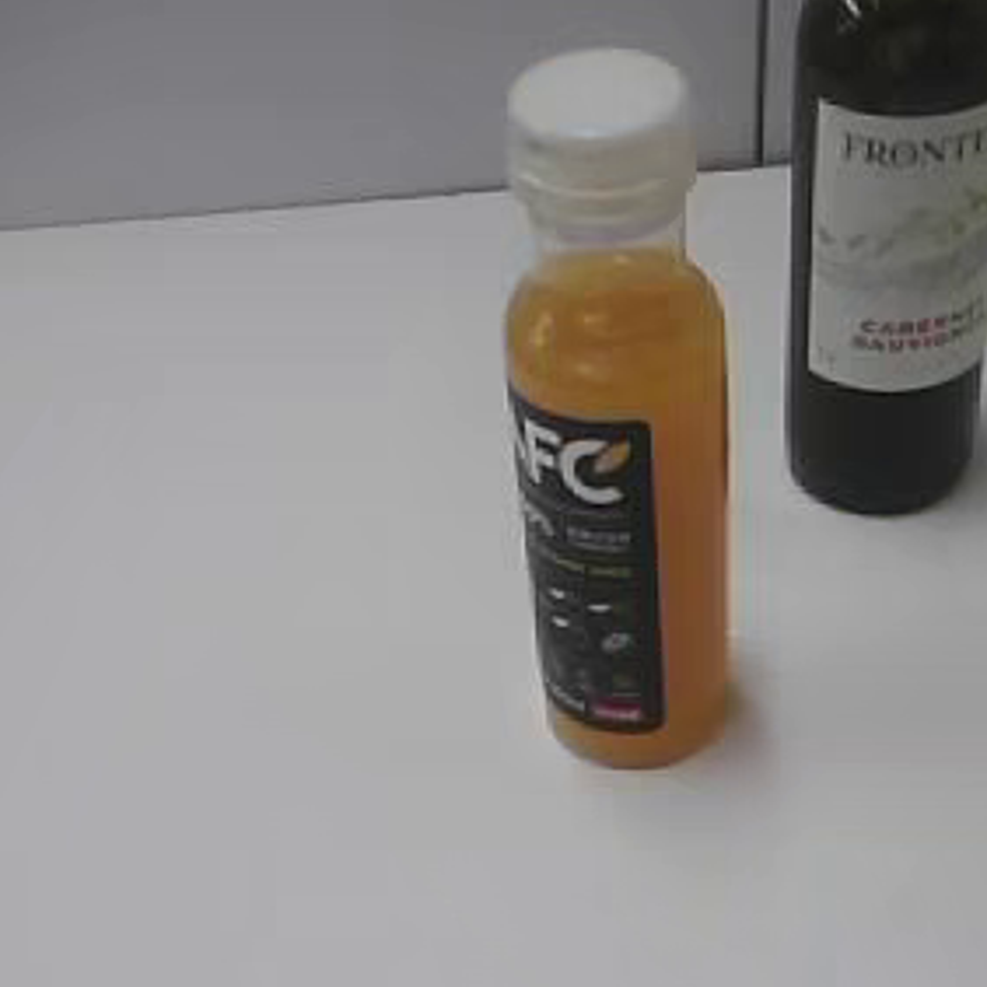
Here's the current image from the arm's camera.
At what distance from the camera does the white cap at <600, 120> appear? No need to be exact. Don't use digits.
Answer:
Thirteen inches
